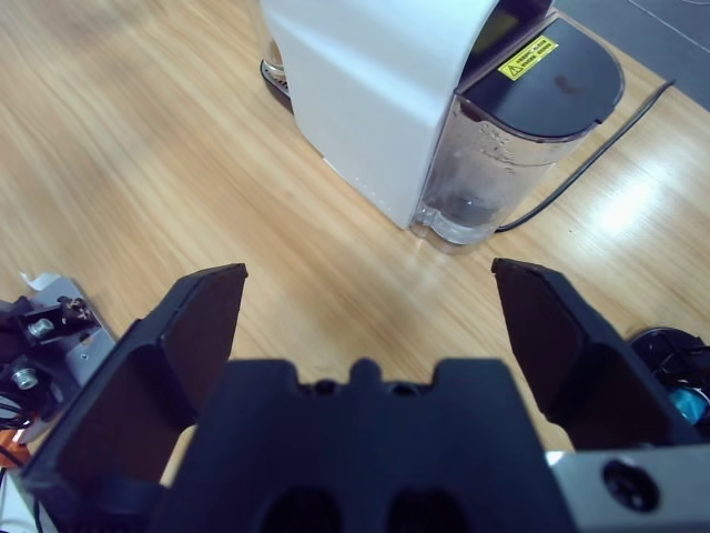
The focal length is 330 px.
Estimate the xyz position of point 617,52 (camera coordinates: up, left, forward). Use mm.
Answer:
(315, -348, 439)

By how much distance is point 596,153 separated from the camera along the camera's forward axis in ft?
1.233

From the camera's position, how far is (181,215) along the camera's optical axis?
13.42 inches

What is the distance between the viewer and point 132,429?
69mm

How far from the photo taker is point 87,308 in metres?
0.298

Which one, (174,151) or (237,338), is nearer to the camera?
(237,338)

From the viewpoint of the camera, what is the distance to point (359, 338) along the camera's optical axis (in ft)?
1.007

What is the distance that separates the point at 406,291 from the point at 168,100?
0.361 metres

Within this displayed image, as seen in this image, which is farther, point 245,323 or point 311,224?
point 311,224

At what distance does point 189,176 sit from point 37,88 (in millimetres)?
257

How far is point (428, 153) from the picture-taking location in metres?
0.232

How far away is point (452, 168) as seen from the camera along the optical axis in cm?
23.2

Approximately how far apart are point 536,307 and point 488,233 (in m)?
0.226

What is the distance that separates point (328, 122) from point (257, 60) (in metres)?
0.197

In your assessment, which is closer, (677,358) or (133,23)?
(677,358)

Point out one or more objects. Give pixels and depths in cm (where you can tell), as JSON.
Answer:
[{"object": "white coffee machine", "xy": [376, 77], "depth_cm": 21.5}, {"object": "black cable", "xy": [587, 164]}]

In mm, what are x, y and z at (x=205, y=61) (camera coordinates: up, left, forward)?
(276, 198, 409)

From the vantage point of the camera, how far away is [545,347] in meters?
0.089
